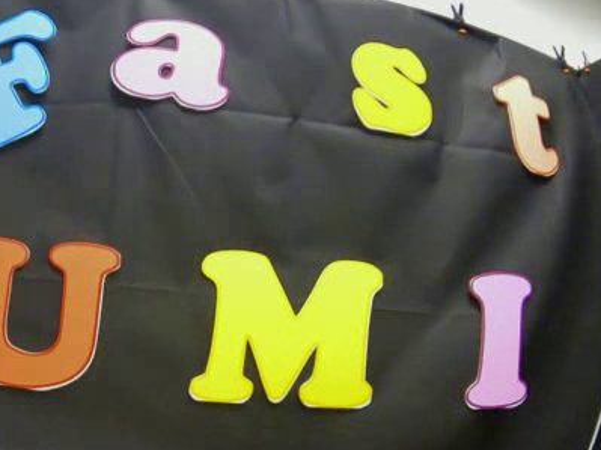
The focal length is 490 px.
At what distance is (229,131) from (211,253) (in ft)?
0.846

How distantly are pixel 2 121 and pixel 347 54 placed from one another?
28.15 inches

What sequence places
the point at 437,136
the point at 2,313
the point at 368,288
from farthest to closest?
1. the point at 437,136
2. the point at 368,288
3. the point at 2,313

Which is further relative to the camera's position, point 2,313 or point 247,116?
point 247,116

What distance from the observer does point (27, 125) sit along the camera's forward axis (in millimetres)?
775

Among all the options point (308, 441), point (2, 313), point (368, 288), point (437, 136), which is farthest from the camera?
point (437, 136)

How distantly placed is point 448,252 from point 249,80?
523mm

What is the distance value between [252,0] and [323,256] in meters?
0.623

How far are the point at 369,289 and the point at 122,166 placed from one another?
50.7 cm

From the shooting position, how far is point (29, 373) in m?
0.673

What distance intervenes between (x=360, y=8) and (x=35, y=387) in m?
1.125

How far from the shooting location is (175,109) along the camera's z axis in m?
0.861

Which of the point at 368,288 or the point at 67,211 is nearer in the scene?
the point at 67,211

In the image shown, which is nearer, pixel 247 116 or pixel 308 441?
pixel 308 441

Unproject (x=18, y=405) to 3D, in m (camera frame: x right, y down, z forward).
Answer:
(-0.456, 0.350, 0.651)

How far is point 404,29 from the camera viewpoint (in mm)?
1033

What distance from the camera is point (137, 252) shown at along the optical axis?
0.783 metres

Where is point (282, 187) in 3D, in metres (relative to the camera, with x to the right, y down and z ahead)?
(-0.030, -0.074, 0.867)

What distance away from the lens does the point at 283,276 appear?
2.733 ft

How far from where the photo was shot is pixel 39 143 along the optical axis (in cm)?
78.1

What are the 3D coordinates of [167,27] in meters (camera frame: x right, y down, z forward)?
(-0.216, -0.455, 0.882)

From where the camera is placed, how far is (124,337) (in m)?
0.739

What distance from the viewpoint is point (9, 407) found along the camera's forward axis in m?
0.645
